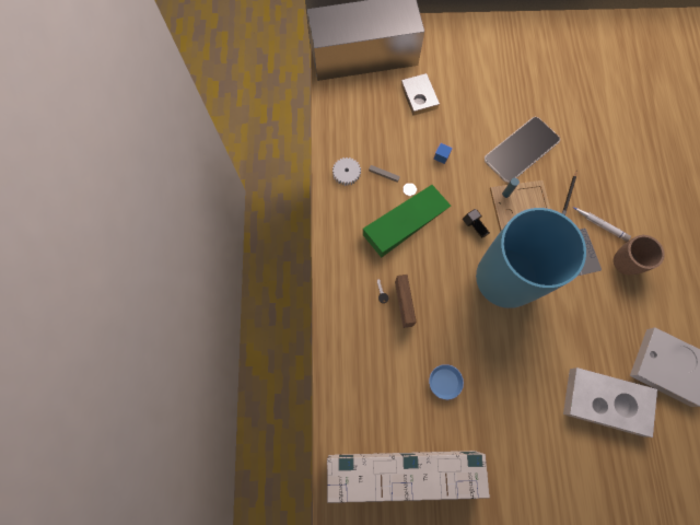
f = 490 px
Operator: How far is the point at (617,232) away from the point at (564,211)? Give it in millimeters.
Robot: 101
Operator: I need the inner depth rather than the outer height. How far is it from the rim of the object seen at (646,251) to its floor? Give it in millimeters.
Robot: 61
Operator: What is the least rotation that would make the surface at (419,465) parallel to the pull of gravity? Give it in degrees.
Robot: 90
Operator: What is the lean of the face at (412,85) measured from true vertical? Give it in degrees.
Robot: 90
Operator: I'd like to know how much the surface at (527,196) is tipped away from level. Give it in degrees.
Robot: 0
